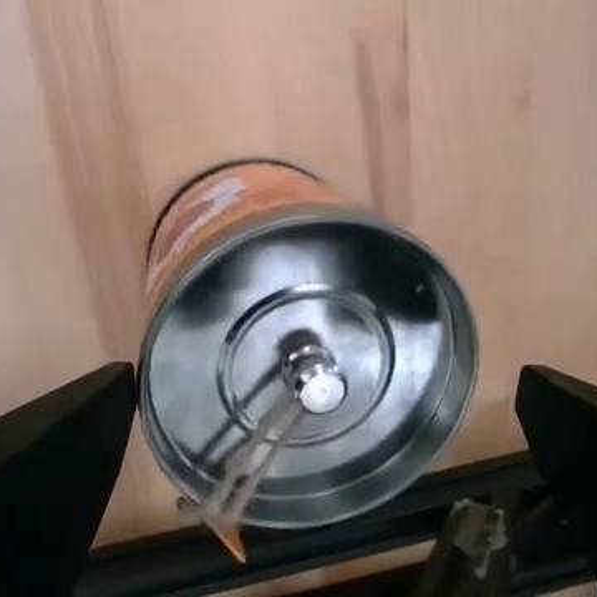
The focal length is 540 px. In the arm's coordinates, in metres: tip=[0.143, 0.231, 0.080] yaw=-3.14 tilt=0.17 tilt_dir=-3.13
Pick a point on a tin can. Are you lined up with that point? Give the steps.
Tin can: pixel (309, 307)
Going straight down, the gripper lands at: (325, 367)
Gap right in the picture ~ -0.003 m
Gap up in the picture ~ 0.011 m
Picture right, in the arm's axes = (cos(yaw), sin(yaw)) = (cos(-3.14), sin(-3.14)) = (-1.000, -0.002)
Picture up, in the arm's axes = (-sin(yaw), cos(yaw)) = (0.002, -1.000)
Move = gap right * picture right + gap up * picture up = -0.003 * (-1.000, -0.002) + 0.011 * (0.002, -1.000) = (0.003, -0.011) m
Goal = tip + move = (0.143, 0.231) + (0.003, -0.011) = (0.146, 0.220) m
Length of the move = sqrt(0.003**2 + (-0.011)**2) = 0.011 m
Lined up (within 0.02 m)? 0.011 < 0.02, so yes
